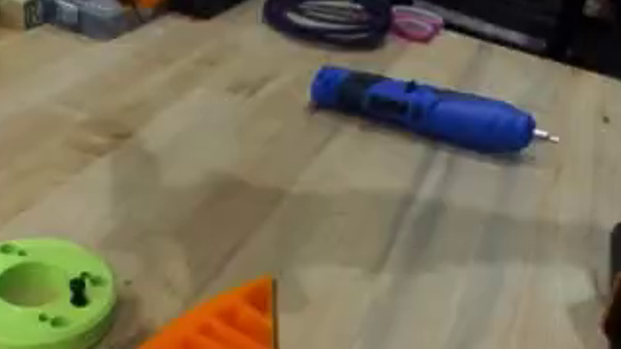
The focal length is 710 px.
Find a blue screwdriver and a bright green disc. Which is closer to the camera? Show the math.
Blue screwdriver: pixel (474, 121), depth ≈ 62.4 cm
Bright green disc: pixel (30, 285), depth ≈ 39.7 cm
Comparison: 39.7 < 62.4
Closer to the camera: bright green disc
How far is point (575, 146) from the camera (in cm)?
69.7
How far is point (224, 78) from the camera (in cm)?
68.7
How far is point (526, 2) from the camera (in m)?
1.626
